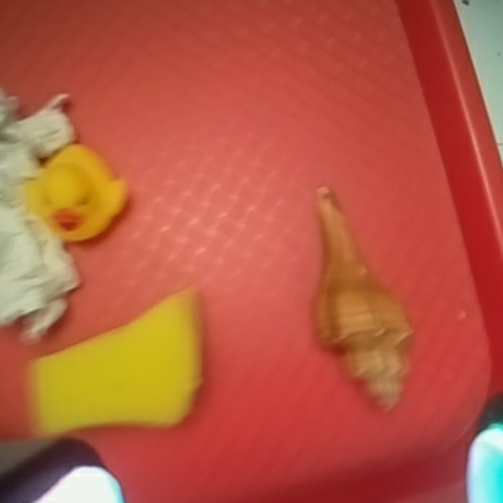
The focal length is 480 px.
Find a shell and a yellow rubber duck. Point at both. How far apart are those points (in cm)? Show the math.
Shell: pixel (362, 322), depth ≈ 19.1 cm
Yellow rubber duck: pixel (78, 196), depth ≈ 19.1 cm
Gap in the image plane ≈ 12.5 cm
Depth gap = 19.1 - 19.1 = 0.0 cm
Distance = √(gap in the image plane² + depth gap²) = √(12.5² + 0.0²) = 12.5 cm
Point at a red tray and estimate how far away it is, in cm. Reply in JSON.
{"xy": [242, 75], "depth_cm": 21.2}
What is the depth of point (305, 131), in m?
0.21
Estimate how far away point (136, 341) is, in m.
0.19
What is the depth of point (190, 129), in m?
0.21
